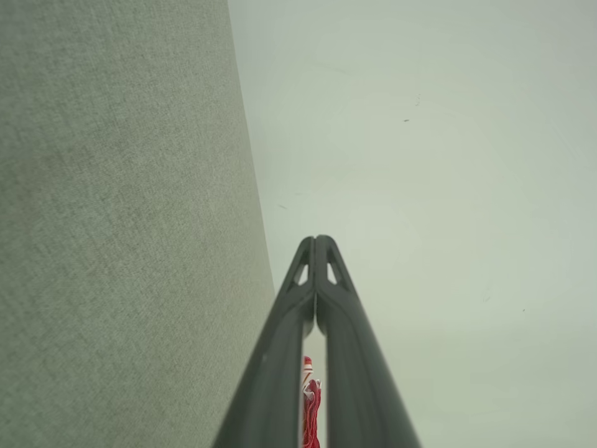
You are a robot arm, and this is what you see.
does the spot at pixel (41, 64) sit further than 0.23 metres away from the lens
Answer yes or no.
no

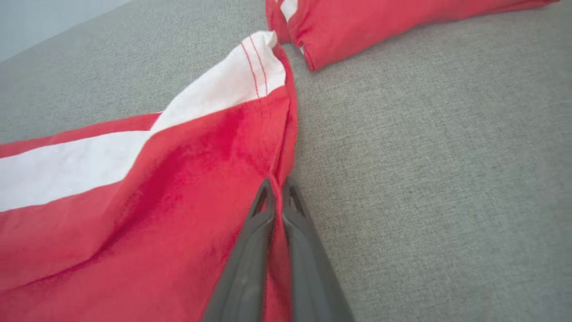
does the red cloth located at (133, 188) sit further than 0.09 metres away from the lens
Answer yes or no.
yes

